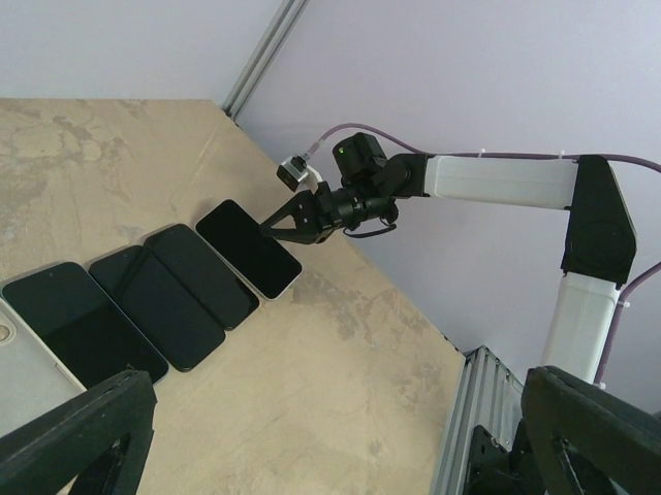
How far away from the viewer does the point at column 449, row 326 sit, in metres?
around 0.830m
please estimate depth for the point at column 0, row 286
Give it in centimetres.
around 34.4cm
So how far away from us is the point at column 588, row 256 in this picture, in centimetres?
around 41.7cm
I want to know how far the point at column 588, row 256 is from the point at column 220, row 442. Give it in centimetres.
around 41.2cm
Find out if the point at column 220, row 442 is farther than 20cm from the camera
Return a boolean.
true
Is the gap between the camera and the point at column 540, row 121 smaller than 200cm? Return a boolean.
true
